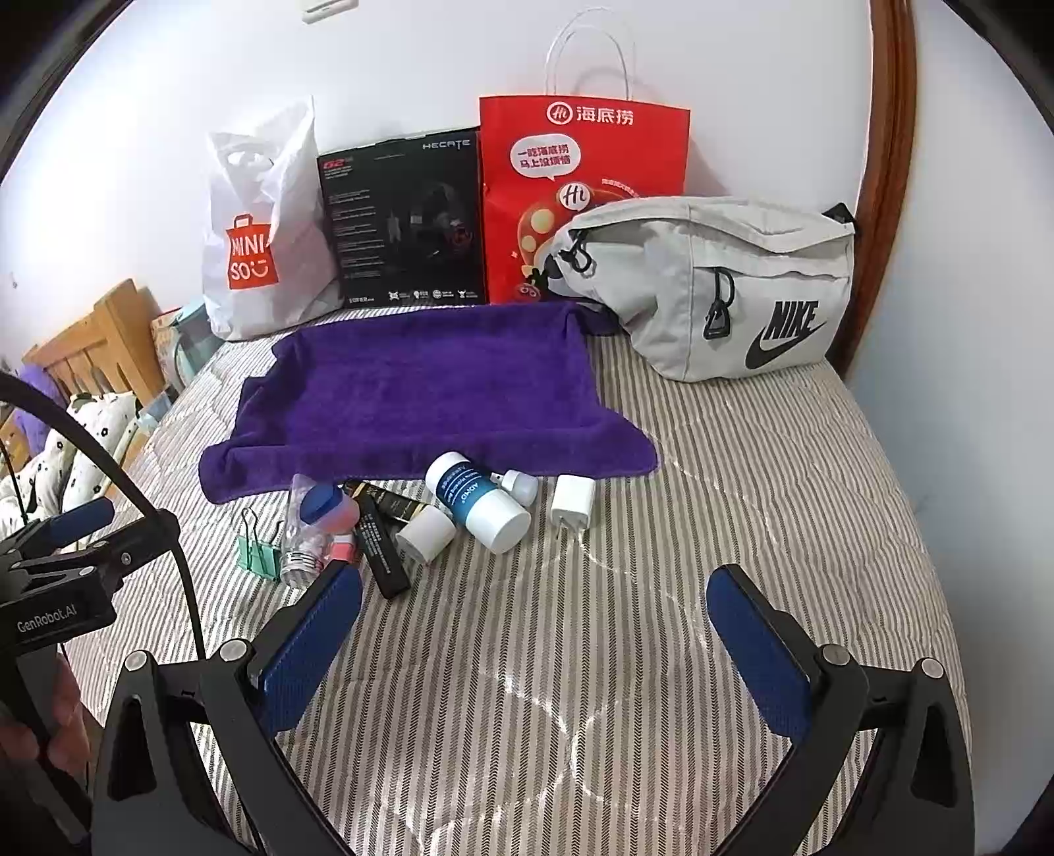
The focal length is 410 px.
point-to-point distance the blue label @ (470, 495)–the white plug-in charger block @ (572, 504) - 0.068 meters
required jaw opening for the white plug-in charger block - 0.028 meters
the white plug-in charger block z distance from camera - 0.269 meters
